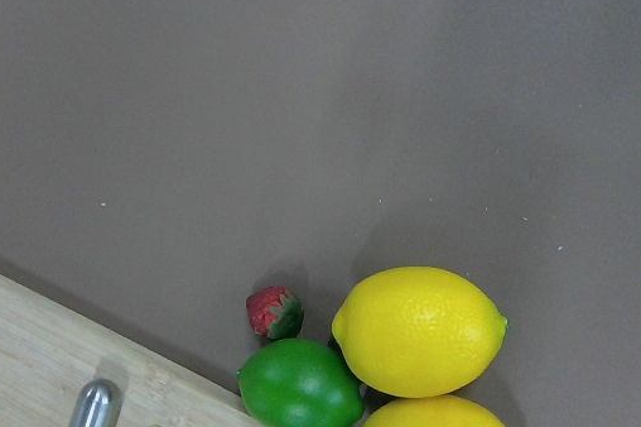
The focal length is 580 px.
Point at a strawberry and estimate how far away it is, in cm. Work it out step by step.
Position in the image: (274, 308)
Opposite edges: (247, 313), (303, 313)
Apparent size = 303 − 247 = 56 px
Actual size ≈ 3.3 cm
Distance = focal length × actual size ÷ apparent size = 580 × 3.3 ÷ 56 = 34.2 cm
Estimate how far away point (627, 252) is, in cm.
32.8
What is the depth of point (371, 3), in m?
0.373
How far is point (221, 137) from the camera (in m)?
0.388
